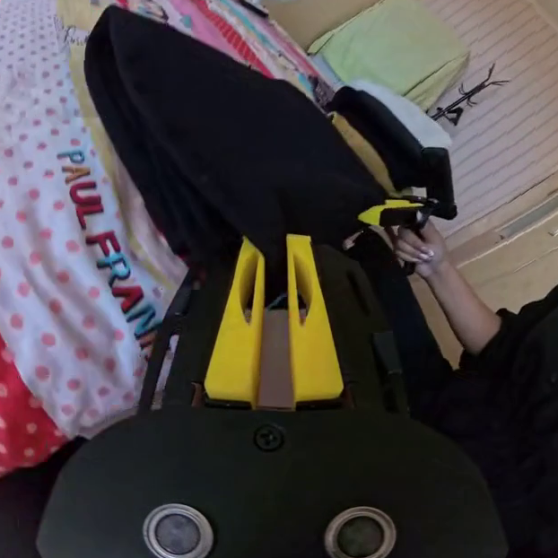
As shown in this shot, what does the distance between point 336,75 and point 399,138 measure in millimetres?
2260

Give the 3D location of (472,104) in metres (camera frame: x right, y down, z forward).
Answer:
(2.163, -1.830, 1.840)

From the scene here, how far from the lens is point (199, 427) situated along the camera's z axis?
53mm

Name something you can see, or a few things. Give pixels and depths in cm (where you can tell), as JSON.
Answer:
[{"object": "black pants", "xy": [223, 143]}, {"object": "green cloth", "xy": [394, 44], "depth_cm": 168.0}]

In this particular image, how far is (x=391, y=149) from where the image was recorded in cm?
62.9

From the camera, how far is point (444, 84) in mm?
1747

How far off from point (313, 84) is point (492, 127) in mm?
2583

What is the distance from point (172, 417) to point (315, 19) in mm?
3026

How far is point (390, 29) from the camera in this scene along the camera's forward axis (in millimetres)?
1618

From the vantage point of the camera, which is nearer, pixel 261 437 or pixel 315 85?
pixel 261 437

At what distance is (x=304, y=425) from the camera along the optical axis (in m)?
0.05

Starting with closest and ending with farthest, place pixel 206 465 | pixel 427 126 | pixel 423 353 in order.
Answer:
pixel 206 465 < pixel 423 353 < pixel 427 126

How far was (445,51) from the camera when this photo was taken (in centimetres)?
150.8

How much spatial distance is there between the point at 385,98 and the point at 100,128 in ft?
3.14

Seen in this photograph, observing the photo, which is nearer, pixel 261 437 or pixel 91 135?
pixel 261 437

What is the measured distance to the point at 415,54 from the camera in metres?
1.65

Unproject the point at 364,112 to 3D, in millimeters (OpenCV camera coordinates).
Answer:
(244, -460, 586)

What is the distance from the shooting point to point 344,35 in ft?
5.96
